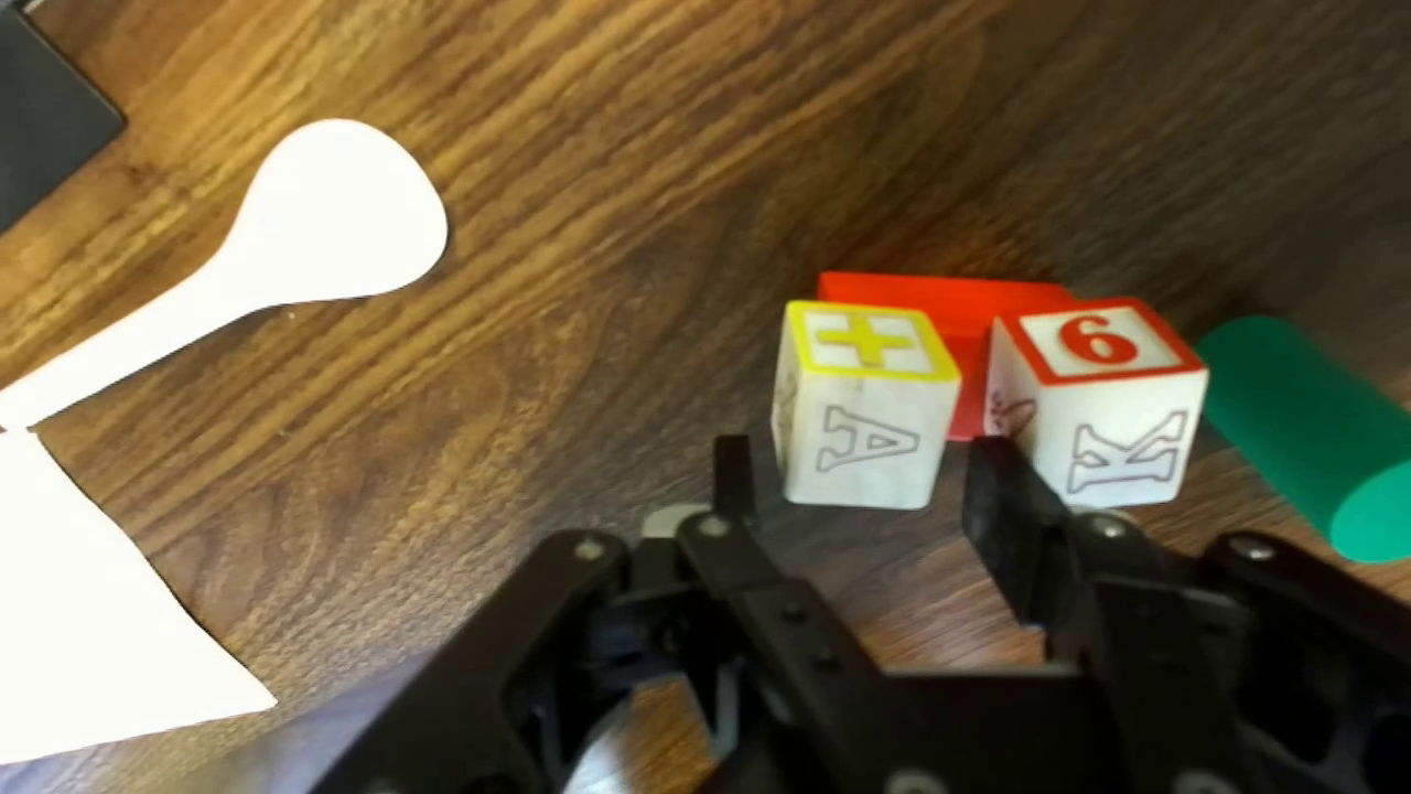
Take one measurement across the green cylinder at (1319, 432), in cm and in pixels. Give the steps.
Physical size ≈ 2.9 cm
Endpoints: (1269, 485), (1367, 383)
Size in pixels = √((1367 − 1269)² + (485 − 383)²) = 141 px
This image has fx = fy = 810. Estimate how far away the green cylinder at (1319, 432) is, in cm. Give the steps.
Depth = focal length × physical size ÷ size in pixels = 810 × 2.9 ÷ 141 = 16.7 cm
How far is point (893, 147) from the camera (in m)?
0.179
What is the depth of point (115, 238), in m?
0.189
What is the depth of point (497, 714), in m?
0.086
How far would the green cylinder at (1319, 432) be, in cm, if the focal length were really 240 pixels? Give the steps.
Depth = focal length × physical size ÷ size in pixels = 240 × 2.9 ÷ 141 = 4.9 cm
